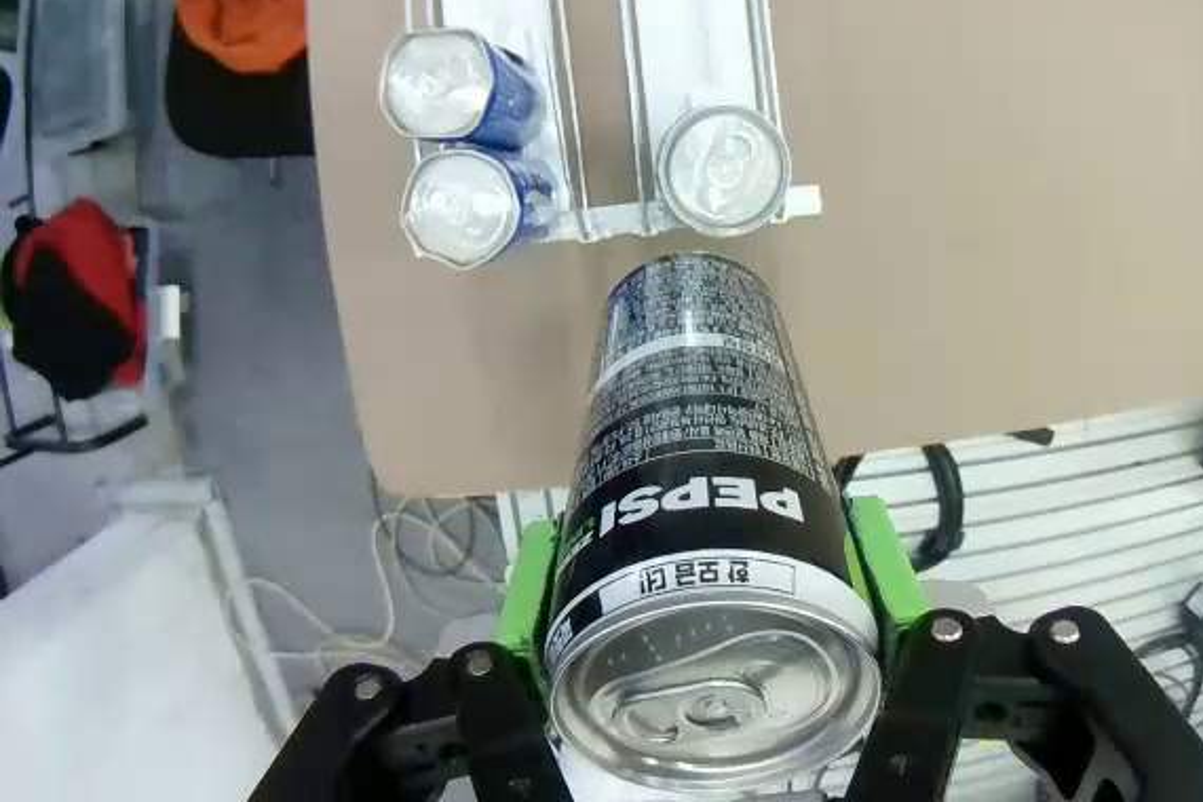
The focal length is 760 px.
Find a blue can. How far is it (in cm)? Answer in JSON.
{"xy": [475, 201], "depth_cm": 31.1}
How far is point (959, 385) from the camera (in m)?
0.480
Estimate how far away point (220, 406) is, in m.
1.403
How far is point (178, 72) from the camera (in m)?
0.864
